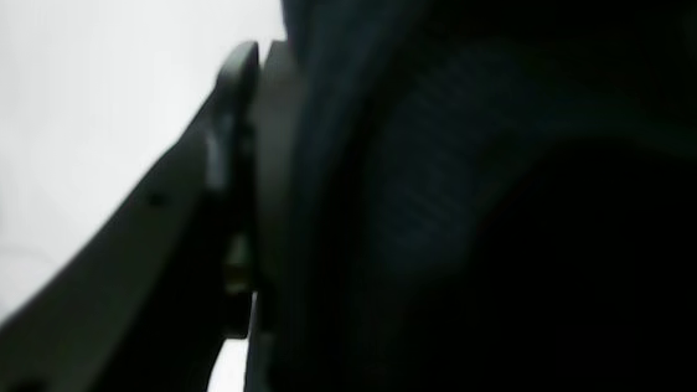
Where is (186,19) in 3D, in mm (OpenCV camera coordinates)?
(-54, -59, 220)

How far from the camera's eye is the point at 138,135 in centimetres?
23.9

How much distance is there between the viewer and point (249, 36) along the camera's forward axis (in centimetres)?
20.1

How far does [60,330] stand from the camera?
65mm

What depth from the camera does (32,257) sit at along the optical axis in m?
0.287

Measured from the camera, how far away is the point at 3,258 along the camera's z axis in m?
0.303

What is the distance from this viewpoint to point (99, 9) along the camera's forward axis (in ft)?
0.815

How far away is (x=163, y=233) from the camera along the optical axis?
79mm

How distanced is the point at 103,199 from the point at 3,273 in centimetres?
8.9

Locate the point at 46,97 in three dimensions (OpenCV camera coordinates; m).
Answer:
(-0.126, -0.041, 0.275)

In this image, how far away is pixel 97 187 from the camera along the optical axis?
255 millimetres

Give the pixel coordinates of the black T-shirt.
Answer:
[641,80]

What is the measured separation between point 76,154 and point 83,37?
0.046 meters

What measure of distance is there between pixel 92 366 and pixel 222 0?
6.60 inches
